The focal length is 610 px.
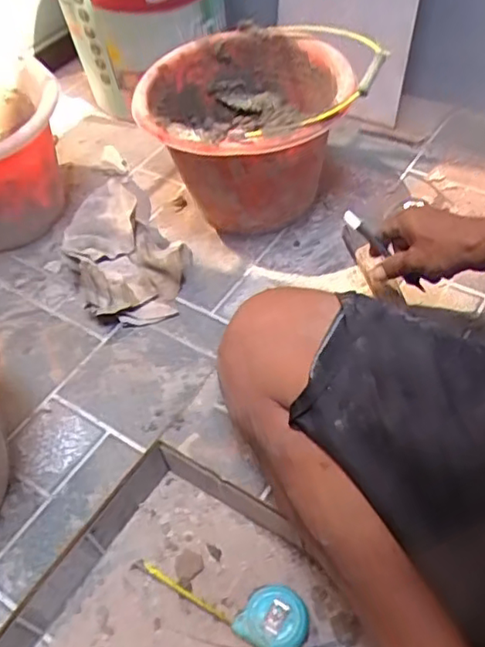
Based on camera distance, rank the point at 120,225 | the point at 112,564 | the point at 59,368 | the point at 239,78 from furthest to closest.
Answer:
the point at 239,78
the point at 120,225
the point at 59,368
the point at 112,564

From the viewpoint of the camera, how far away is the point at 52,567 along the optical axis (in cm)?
63.5

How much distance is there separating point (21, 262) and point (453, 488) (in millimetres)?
695

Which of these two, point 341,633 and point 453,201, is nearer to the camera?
point 341,633

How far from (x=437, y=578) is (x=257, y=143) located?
0.53 m

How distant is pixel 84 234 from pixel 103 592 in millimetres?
469

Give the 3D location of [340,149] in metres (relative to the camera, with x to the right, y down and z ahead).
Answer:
(0.170, -0.300, 1.056)

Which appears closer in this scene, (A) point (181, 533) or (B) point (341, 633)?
(B) point (341, 633)

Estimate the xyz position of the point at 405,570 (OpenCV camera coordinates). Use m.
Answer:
(0.124, 0.189, 0.463)

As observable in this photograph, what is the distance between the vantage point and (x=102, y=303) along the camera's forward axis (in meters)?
0.80

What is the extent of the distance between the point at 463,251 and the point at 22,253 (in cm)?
63.7

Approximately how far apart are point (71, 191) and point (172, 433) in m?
0.51

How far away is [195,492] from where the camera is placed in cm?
74.1

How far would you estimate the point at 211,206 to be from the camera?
90.2 cm

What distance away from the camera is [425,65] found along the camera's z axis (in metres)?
1.01

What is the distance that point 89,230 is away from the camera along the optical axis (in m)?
0.88

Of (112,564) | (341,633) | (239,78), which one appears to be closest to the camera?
(341,633)

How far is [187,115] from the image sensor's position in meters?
0.97

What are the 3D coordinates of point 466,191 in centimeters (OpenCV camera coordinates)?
(35.1, -20.7, 95.4)

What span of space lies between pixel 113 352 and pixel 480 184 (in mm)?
623

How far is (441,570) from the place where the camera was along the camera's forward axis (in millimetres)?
457

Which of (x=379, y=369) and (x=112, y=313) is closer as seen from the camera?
(x=379, y=369)

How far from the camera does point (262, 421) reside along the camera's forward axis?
0.54 metres
